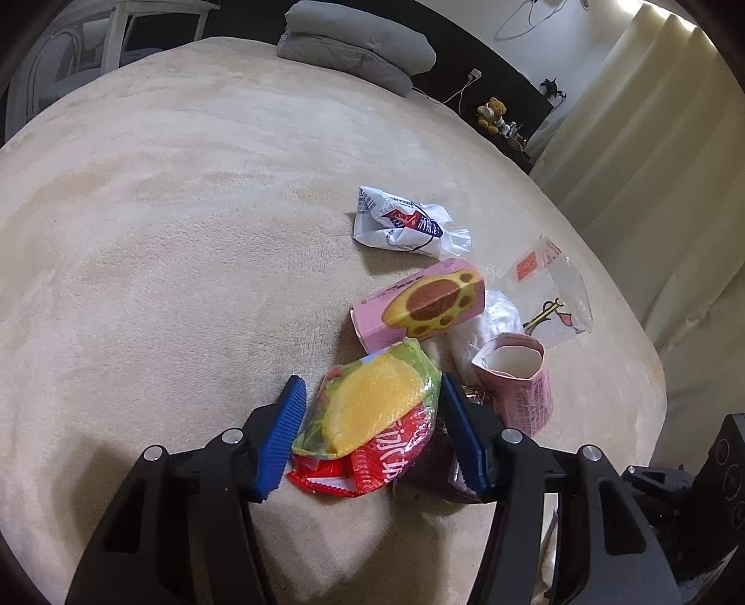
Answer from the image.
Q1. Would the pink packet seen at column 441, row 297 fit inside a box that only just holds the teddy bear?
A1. Yes.

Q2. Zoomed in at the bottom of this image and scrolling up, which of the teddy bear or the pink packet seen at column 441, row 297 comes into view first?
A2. The pink packet.

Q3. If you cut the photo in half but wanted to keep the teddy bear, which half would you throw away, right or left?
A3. Left.

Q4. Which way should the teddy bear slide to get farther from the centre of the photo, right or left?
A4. Right.

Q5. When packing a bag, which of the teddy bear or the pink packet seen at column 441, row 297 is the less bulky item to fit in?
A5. The pink packet.

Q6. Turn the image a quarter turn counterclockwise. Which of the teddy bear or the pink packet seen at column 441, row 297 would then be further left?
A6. The teddy bear.

